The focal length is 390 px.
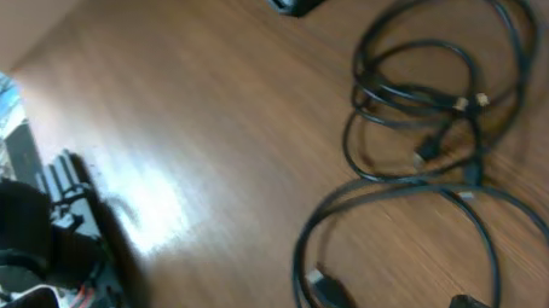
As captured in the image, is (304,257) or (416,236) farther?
(304,257)

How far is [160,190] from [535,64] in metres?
0.413

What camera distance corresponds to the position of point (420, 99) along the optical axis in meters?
0.397

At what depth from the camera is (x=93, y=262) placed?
1.358 feet

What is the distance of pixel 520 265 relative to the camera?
30.5cm

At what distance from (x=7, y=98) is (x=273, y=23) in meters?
2.264

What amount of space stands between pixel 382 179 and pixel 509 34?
19.1cm

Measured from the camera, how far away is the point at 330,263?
36.0cm

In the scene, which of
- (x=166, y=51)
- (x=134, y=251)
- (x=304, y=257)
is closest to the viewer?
(x=304, y=257)

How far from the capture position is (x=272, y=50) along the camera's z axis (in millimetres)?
509

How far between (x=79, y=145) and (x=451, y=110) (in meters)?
0.503

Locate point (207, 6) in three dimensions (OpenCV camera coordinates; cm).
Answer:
(-10.3, -22.6, 60.4)

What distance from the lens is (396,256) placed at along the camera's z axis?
1.121ft

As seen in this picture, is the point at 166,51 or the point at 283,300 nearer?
the point at 283,300

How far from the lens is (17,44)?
0.754 metres

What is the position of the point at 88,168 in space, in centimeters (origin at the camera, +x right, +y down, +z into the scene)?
(-26.5, 2.1, 54.6)

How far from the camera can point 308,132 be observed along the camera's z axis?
1.416ft

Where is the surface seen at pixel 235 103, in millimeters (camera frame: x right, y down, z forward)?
(-50, -63, 493)

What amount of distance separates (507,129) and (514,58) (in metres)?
0.077

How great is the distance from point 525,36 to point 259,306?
1.184 feet

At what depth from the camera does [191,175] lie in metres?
0.468

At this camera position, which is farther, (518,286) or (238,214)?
(238,214)

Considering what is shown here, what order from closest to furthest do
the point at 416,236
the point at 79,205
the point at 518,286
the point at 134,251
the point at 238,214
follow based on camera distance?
the point at 518,286
the point at 416,236
the point at 238,214
the point at 134,251
the point at 79,205
